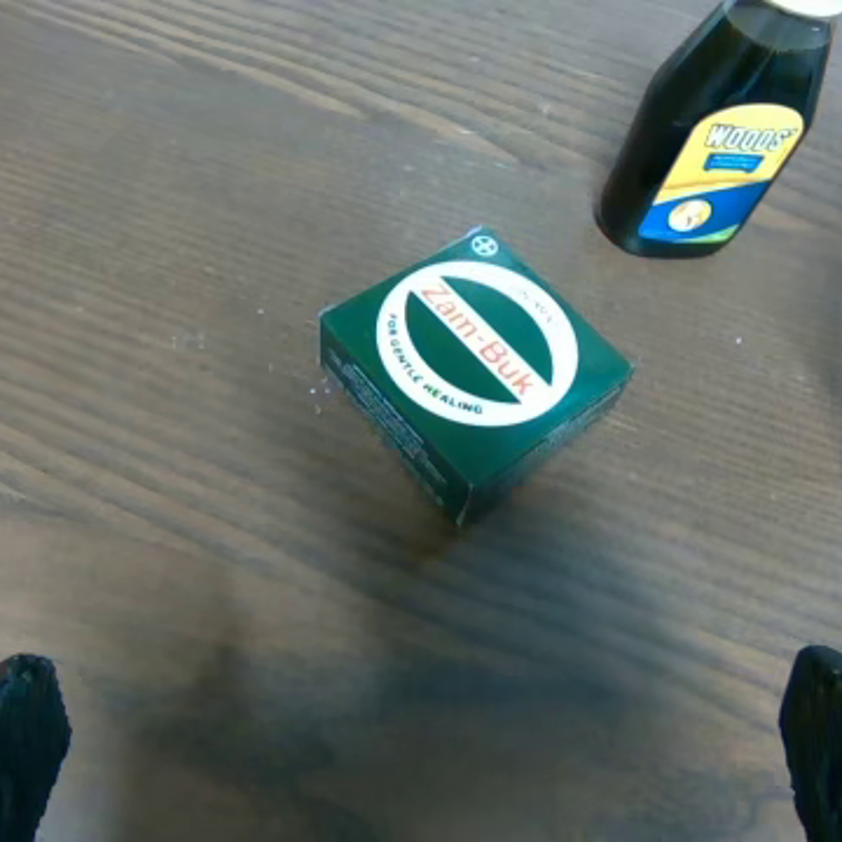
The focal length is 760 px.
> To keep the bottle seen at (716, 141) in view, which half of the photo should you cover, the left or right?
left
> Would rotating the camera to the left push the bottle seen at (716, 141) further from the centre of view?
yes
